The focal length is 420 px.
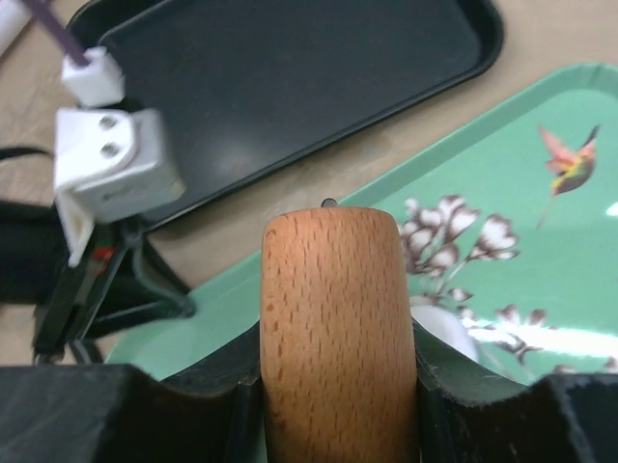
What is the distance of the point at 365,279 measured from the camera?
8.8 cm

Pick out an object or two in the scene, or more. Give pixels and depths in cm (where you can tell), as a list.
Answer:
- wrapper (447,331)
- pin (335,309): 8.4 cm

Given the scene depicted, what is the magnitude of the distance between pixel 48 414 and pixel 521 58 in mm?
361

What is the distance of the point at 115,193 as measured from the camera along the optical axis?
7.39 inches

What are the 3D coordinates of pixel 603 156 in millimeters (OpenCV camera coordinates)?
(207, -53, 275)

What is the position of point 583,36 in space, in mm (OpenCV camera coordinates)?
(207, -148, 297)

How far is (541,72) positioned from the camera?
0.988 feet

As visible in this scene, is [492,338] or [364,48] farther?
[364,48]

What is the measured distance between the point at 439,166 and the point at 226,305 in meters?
0.195

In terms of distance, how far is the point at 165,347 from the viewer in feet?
1.110

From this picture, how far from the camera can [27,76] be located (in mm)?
449

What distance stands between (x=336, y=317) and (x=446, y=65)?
0.299 metres

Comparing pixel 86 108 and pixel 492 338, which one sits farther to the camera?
pixel 492 338

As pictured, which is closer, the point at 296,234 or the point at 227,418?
the point at 227,418

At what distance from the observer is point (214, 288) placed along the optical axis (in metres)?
0.332

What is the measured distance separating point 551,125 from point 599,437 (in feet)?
1.038

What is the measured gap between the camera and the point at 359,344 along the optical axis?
8.2 centimetres

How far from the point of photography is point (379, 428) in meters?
0.078
